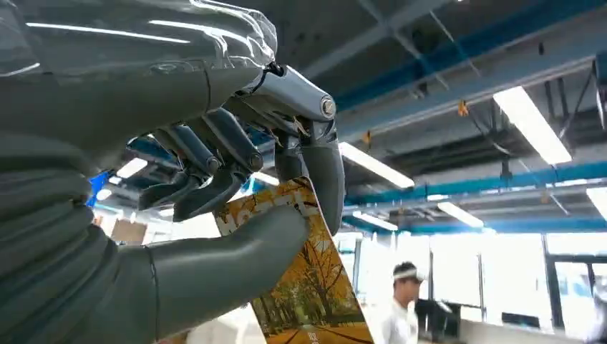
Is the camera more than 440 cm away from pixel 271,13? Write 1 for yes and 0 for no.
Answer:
0
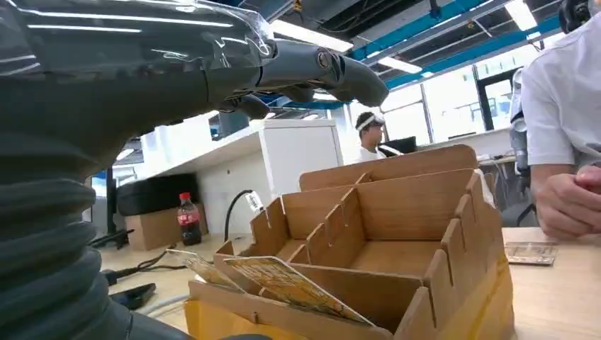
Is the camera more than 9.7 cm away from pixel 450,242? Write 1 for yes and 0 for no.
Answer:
1
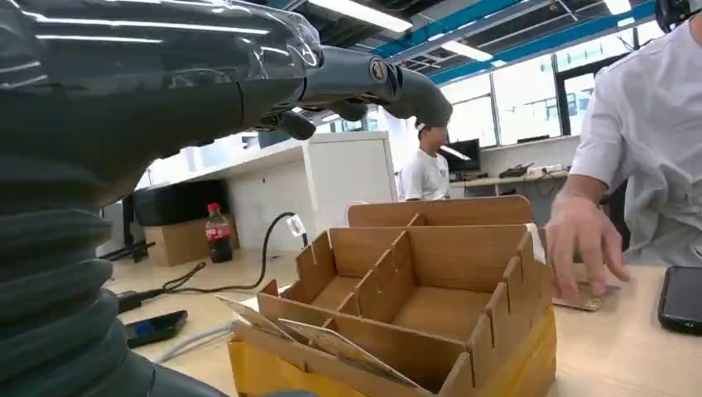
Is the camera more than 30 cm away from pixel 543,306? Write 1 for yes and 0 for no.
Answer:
0
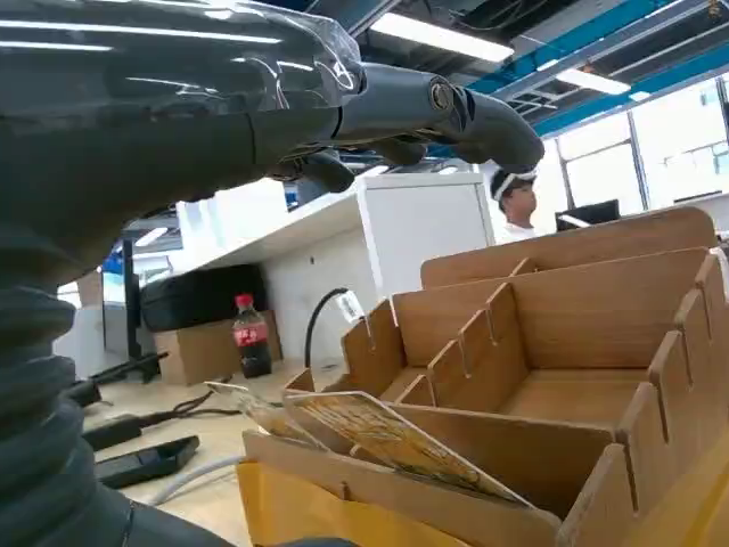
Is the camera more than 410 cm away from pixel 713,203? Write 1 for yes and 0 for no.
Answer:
0
